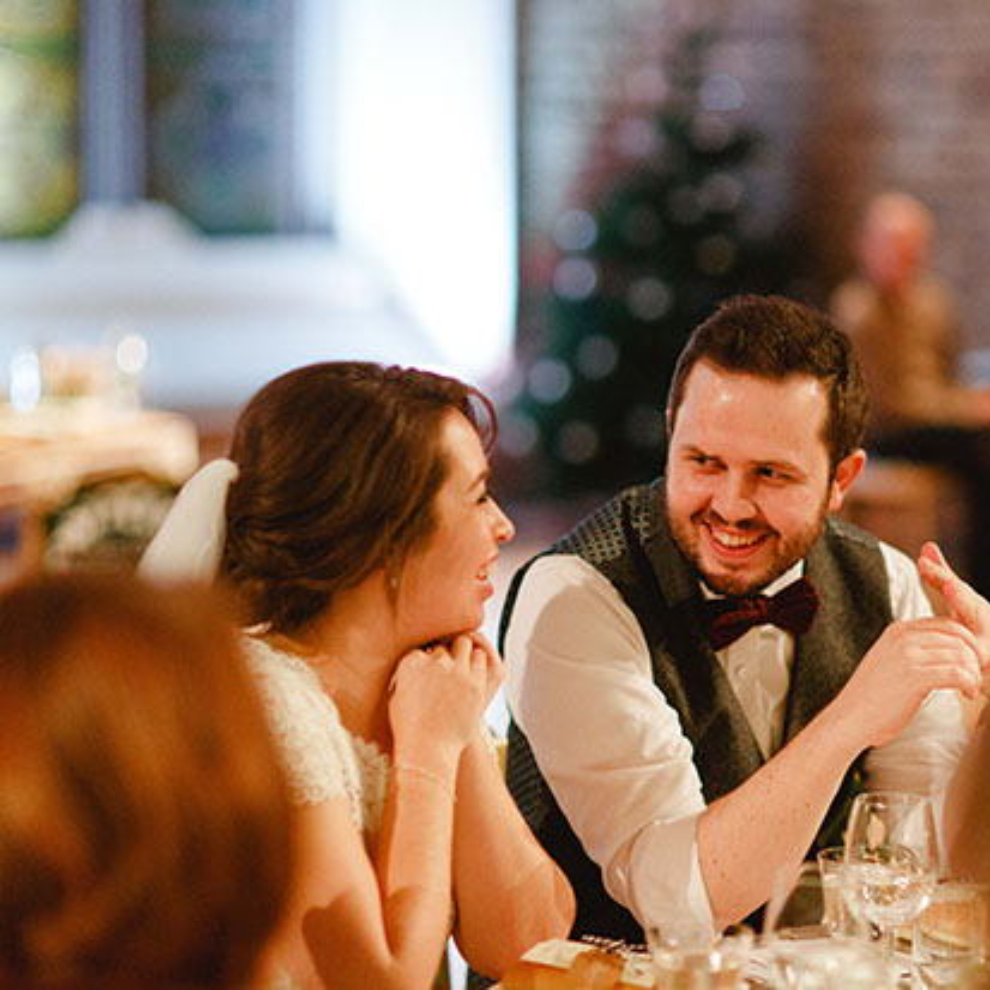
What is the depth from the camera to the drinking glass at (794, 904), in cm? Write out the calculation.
Edges: (804, 862), (804, 937)
Actual span parallel to the image plane: about 6.2 cm
Span in the image = 937 - 862 = 75 px
Focal length: about 3910 px
Depth = focal length * actual span / span in the image = 3910 * 6.2 / 75 = 323.2 cm
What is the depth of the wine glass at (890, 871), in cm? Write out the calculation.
Edges: (891, 792), (891, 951)
Actual span parallel to the image plane: about 13.7 cm
Span in the image = 951 - 792 = 159 px
Depth = focal length * actual span / span in the image = 3910 * 13.7 / 159 = 336.9 cm
